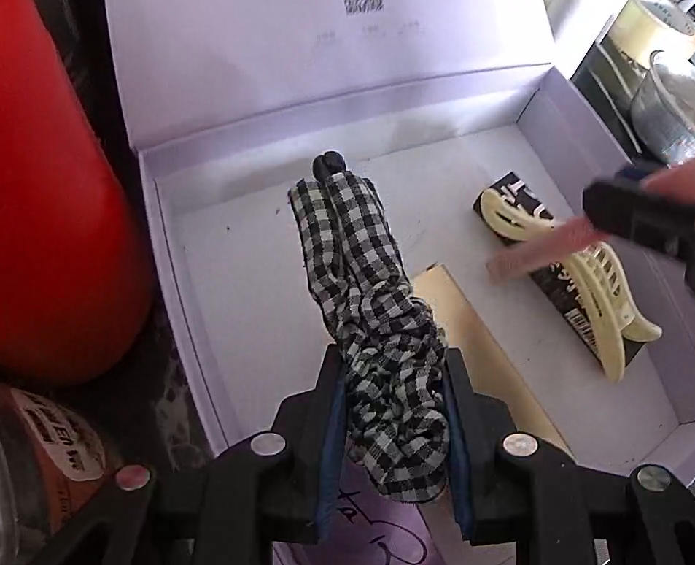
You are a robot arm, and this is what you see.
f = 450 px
Question: In this picture, how far from the camera is pixel column 403, row 351, in millimeters? No need to be exact.
Answer: Roughly 108 mm.

Question: what depth is pixel column 380, row 306 at
In millimeters, please. No need to be exact.
Answer: Roughly 112 mm.

Question: Is it pixel column 504, row 177 or pixel column 168, row 512 that's farther from the camera?
Answer: Pixel column 504, row 177.

Question: Say which is nearer to the lens: pixel column 132, row 485 or pixel column 210, row 363.
Answer: Pixel column 132, row 485.

